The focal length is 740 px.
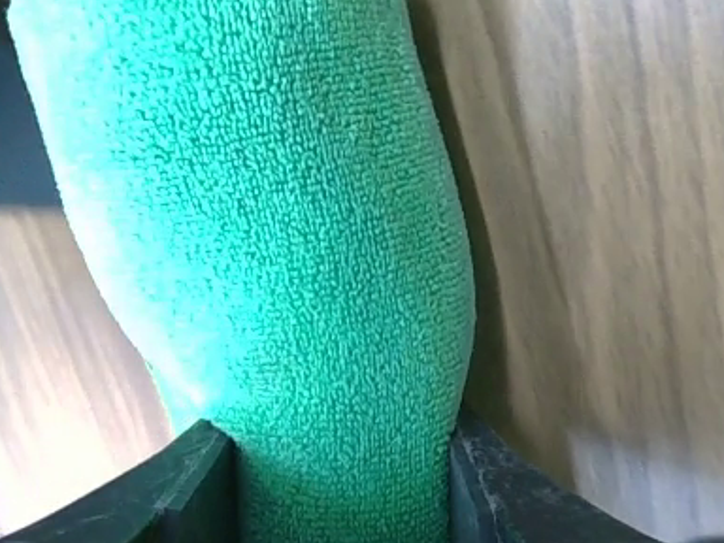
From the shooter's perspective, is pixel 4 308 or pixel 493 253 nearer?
pixel 493 253

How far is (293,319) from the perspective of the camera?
0.115m

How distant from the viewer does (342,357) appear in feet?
0.380

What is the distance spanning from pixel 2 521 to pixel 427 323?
0.896 ft

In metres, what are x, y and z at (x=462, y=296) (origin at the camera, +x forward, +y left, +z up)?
(0.131, -0.018, -0.005)

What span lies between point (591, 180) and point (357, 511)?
71mm

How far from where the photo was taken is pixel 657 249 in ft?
0.422

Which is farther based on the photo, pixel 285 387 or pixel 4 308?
pixel 4 308

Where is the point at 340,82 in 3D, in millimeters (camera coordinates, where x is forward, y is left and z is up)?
(115, 3, 29)

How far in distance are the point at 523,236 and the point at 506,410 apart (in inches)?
1.52

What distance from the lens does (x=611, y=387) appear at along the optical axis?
0.461ft

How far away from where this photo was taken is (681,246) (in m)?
0.126

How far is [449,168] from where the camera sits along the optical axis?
13.9 cm

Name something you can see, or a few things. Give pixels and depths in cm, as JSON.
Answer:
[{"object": "rolled green towel", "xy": [259, 204], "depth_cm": 11.3}]

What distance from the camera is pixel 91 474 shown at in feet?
0.853

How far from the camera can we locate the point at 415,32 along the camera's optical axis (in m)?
0.143

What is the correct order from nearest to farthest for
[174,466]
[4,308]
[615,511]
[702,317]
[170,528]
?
[170,528] → [174,466] → [702,317] → [615,511] → [4,308]

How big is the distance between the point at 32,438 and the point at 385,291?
0.211 m
